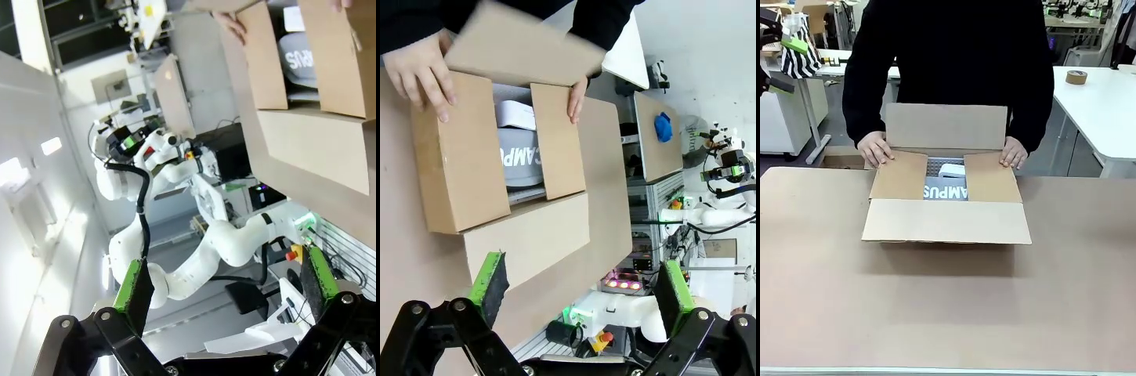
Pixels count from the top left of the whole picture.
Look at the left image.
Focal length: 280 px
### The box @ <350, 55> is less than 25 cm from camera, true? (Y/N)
N

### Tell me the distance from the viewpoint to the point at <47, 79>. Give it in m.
From the lens, the point at <47, 79> is about 5.074 m away.

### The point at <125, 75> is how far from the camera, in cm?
The range from the camera to the point at <125, 75> is 588.7 cm.

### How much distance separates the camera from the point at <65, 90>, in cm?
The distance between the lens and the point at <65, 90> is 565.2 cm.

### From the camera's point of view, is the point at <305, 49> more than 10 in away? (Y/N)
Y

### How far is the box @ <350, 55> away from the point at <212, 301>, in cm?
The real-world distance between the box @ <350, 55> and the point at <212, 301> is approximately 398.9 cm.

